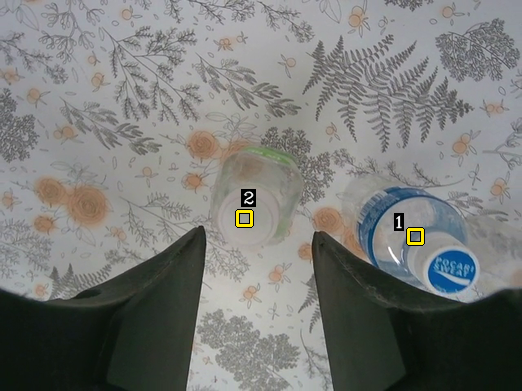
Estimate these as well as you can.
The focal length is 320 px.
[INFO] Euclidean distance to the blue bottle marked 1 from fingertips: 0.101 meters
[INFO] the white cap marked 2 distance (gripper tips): 0.030 meters
